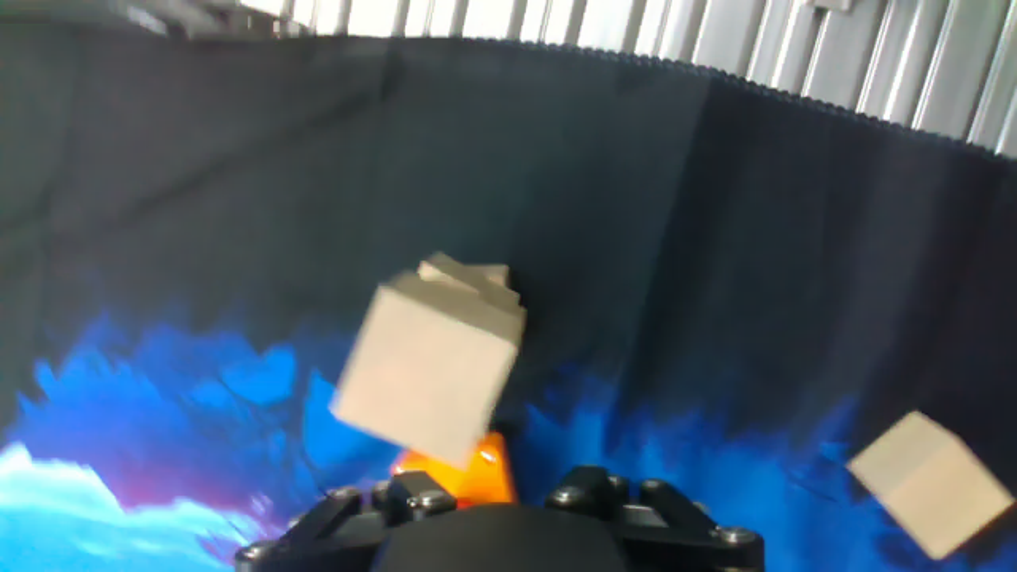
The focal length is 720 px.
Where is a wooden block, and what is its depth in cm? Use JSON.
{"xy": [941, 493], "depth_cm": 47.0}
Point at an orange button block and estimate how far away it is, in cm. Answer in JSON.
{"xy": [479, 485], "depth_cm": 47.9}
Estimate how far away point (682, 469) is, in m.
0.535
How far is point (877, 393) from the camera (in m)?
0.520
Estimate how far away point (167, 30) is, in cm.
46.3
